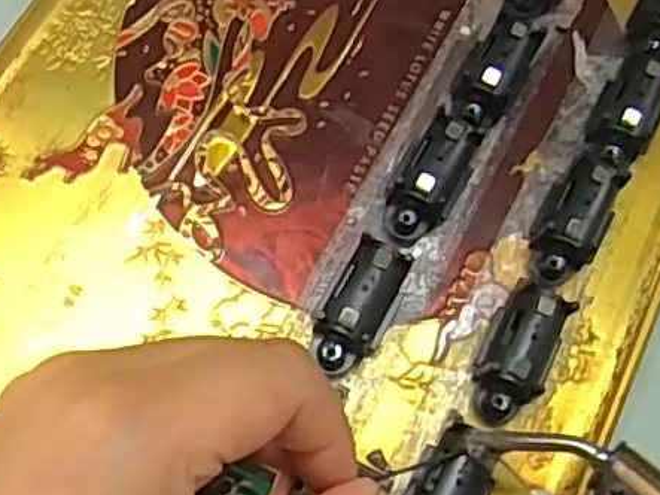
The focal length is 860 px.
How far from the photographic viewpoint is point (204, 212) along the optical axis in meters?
0.228

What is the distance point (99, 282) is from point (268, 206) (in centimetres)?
4.8

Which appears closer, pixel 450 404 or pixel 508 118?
pixel 450 404

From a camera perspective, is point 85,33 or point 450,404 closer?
point 450,404

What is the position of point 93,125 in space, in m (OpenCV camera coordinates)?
(-0.064, -0.033, 0.235)

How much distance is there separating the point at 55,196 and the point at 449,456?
12.1 centimetres

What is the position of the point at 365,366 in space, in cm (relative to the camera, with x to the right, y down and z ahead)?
(0.9, 3.0, 21.7)

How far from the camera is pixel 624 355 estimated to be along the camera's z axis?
22.3cm

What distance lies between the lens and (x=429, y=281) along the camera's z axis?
22.5cm

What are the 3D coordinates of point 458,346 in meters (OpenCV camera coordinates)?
(0.033, 0.025, 0.219)

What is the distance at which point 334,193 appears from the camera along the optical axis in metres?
0.232

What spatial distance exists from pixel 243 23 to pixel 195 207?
5.8 centimetres

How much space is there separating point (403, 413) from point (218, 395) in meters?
0.072

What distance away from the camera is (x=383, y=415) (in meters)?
0.213

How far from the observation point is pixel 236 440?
6.06 inches

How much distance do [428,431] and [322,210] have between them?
6.3cm

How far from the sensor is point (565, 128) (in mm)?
243

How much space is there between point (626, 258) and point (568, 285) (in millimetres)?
18

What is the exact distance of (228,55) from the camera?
243mm

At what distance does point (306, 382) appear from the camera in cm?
16.5
